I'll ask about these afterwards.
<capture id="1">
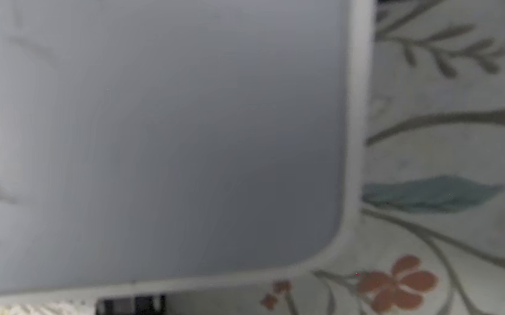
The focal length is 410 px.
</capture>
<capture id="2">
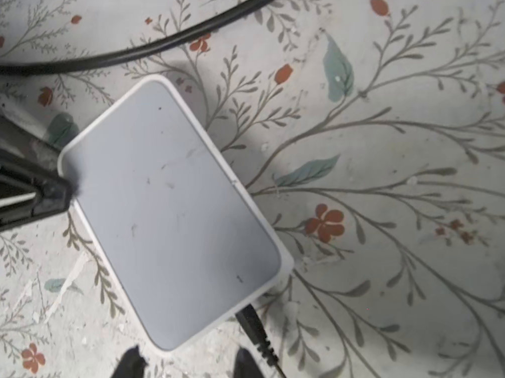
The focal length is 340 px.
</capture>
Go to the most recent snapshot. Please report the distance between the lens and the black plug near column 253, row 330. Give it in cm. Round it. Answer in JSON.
{"estimate_cm": 14}
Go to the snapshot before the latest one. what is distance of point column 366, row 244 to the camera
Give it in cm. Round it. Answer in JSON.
{"estimate_cm": 10}
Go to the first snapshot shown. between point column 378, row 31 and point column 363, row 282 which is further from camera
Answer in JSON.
{"estimate": "point column 363, row 282"}
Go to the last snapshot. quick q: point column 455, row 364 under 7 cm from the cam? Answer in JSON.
{"estimate": false}
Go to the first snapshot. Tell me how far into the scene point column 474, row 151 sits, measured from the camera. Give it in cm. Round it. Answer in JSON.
{"estimate_cm": 9}
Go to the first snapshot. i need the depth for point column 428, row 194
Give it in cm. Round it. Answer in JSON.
{"estimate_cm": 10}
